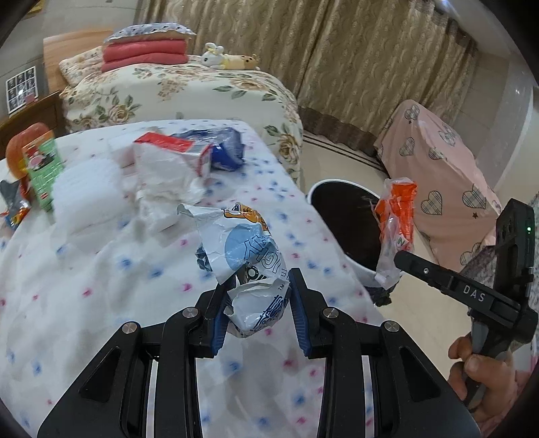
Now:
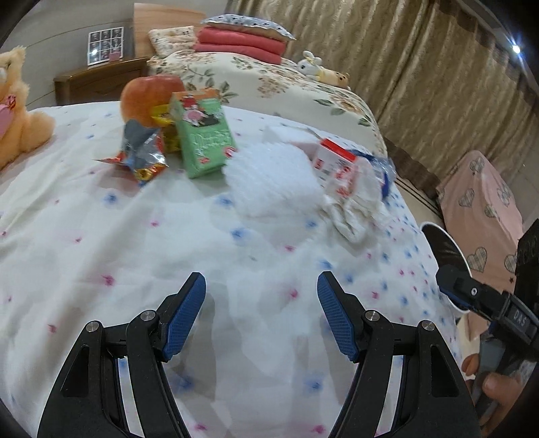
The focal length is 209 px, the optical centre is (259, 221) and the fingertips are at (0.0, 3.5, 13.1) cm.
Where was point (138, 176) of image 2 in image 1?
[12, 222]
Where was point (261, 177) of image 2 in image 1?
[60, 199]
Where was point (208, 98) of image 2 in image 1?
[46, 141]
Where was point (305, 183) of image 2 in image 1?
[92, 193]
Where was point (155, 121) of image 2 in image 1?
[23, 172]
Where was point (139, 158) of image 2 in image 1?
[15, 208]
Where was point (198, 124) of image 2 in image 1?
[39, 167]
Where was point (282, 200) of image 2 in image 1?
[75, 213]
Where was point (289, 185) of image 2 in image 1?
[79, 199]
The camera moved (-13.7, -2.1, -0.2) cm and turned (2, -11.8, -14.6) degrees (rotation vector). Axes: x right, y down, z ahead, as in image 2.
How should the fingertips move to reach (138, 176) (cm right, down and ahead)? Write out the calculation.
In image 1: (12, 222)
Lens distortion: too large to triangulate
Depth ≈ 15.9 cm
Right of the camera ≈ -10.7 cm
Down from the camera ≈ -4.0 cm
Offset = (right, down, depth) − fingertips = (-10.7, -4.0, 15.9) − (0.0, 3.5, 13.1) = (-10.7, -7.5, 2.8) cm
Between the fingers? no
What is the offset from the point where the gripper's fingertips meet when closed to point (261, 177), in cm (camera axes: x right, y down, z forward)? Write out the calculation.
In image 1: (60, 199)
Lens distortion: too large to triangulate
Depth ≈ 15.4 cm
Right of the camera ≈ 0.1 cm
Down from the camera ≈ -3.4 cm
Offset = (right, down, depth) − fingertips = (0.1, -3.4, 15.4) − (0.0, 3.5, 13.1) = (0.1, -6.9, 2.3) cm
Between the fingers? no
